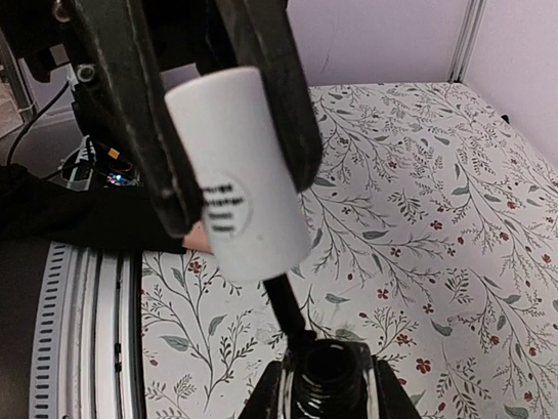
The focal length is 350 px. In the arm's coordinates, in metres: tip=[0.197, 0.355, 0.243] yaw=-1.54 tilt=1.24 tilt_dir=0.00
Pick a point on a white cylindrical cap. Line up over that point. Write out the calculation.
White cylindrical cap: at (255, 224)
Where the gripper would land: (328, 375)
Gap right in the picture ≈ -0.016 m
Gap up in the picture ≈ 0.001 m
Picture right, in the arm's axes = (cos(yaw), sin(yaw)) = (cos(-1.54), sin(-1.54)) = (0.031, -1.000)
Picture up, in the arm's axes = (-sin(yaw), cos(yaw)) = (1.000, 0.031)
Move = gap right * picture right + gap up * picture up = -0.016 * (0.031, -1.000) + 0.001 * (1.000, 0.031) = (0.001, 0.016) m
Goal = tip + move = (0.197, 0.355) + (0.001, 0.016) = (0.198, 0.371) m
Length of the move = sqrt(0.001^2 + 0.016^2) = 0.016 m
Lined up to begin with (within 0.02 m)? 0.016 < 0.02, so yes
